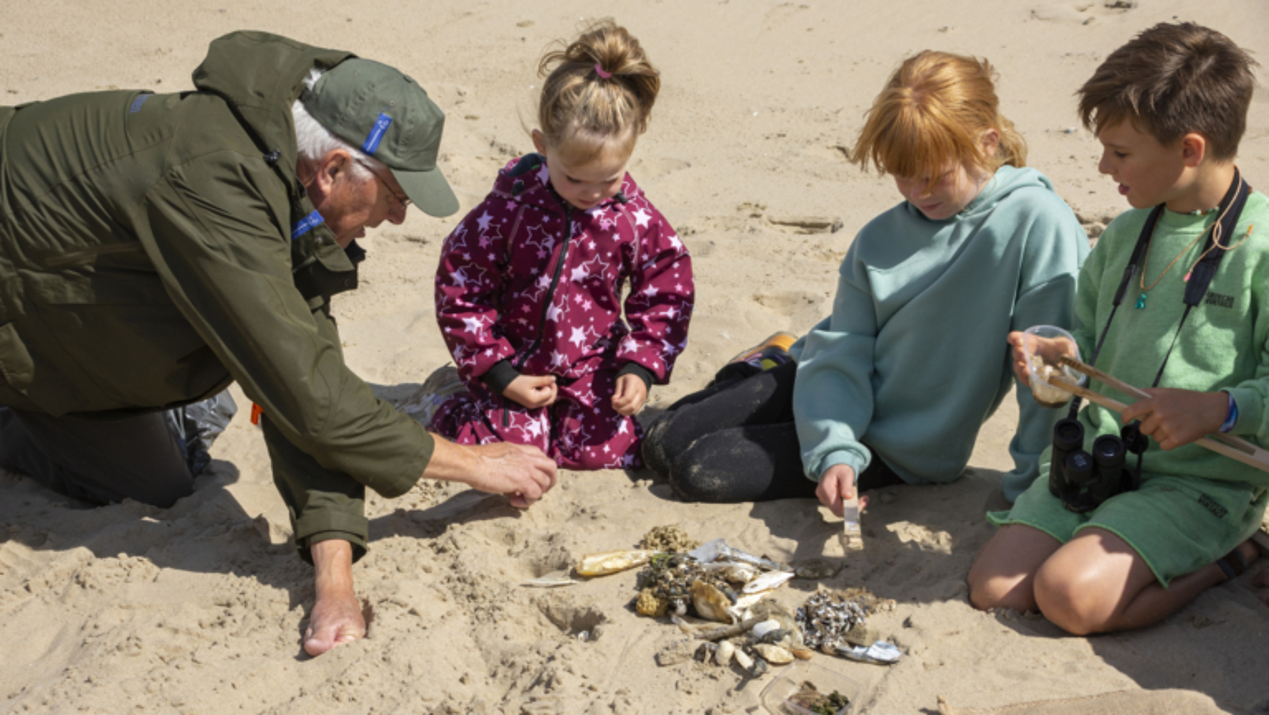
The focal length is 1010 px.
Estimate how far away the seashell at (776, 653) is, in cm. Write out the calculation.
Edge pixels: (754, 650), (795, 657)
True size: about 8.9 cm
Size in the image = sqrt((795 - 754)^2 + (657 - 650)^2) = 42 px
Depth = focal length * true size / size in the image = 1010 * 8.9 / 42 = 214.0 cm
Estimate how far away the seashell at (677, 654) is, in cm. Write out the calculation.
Edge pixels: (656, 651), (701, 643)
True size: about 10.0 cm
Size in the image = sqrt((701 - 656)^2 + (651 - 643)^2) = 46 px
Depth = focal length * true size / size in the image = 1010 * 10.0 / 46 = 219.6 cm
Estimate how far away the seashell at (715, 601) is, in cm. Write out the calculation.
Edge pixels: (693, 581), (733, 621)
True size: about 13.1 cm
Size in the image = sqrt((733 - 693)^2 + (621 - 581)^2) = 57 px
Depth = focal length * true size / size in the image = 1010 * 13.1 / 57 = 232.1 cm
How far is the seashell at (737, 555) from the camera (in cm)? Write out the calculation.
Edge pixels: (691, 556), (789, 567)
True size: about 25.3 cm
Size in the image = sqrt((789 - 691)^2 + (567 - 556)^2) = 99 px
Depth = focal length * true size / size in the image = 1010 * 25.3 / 99 = 258.1 cm
